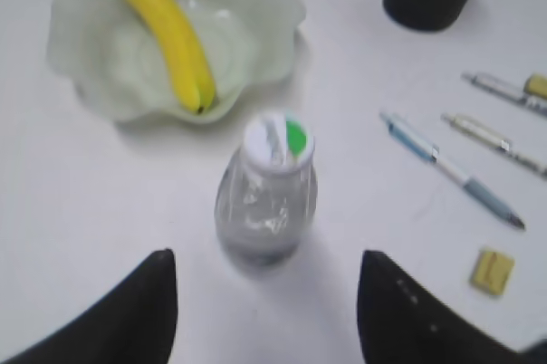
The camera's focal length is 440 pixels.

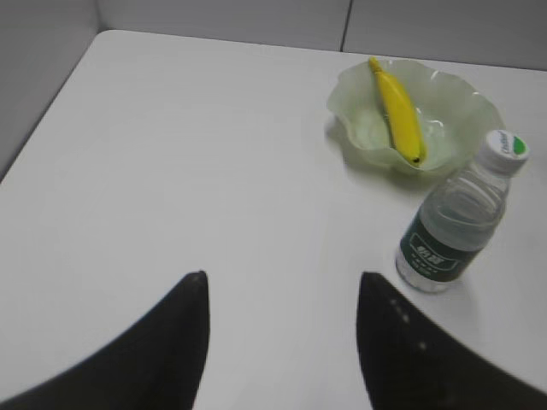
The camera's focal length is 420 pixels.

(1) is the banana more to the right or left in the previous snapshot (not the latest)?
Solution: left
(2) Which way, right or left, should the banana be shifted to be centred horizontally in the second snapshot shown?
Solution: left
